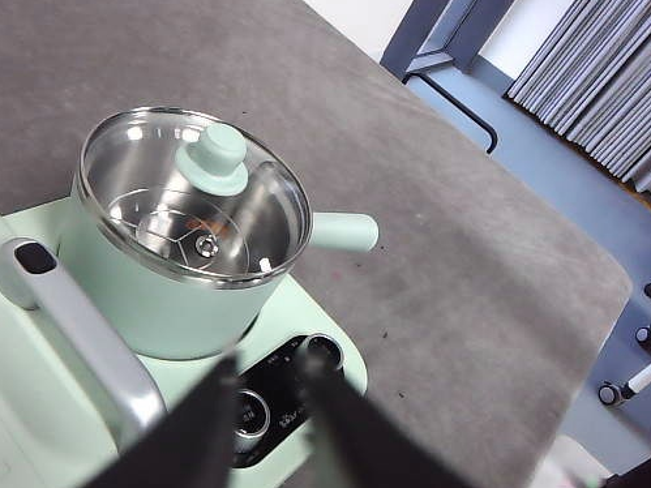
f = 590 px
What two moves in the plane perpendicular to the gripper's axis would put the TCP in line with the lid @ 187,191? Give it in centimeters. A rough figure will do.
It's 6 cm to the left and 4 cm down in the gripper's frame.
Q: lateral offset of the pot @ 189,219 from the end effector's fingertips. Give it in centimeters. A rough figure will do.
Should be 5 cm to the left.
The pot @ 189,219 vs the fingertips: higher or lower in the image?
The pot @ 189,219 is higher in the image.
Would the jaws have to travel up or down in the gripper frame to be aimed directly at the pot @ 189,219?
In the gripper frame, pointing straight at the pot @ 189,219 requires the gripper to move down.
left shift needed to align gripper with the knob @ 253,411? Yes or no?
Yes
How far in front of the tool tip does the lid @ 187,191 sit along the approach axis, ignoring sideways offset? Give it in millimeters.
Around 251 mm forward.
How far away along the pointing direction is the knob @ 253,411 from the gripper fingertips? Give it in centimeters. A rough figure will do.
That'd be 20 cm.
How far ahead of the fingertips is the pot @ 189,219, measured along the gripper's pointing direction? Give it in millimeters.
The pot @ 189,219 is 246 mm ahead.
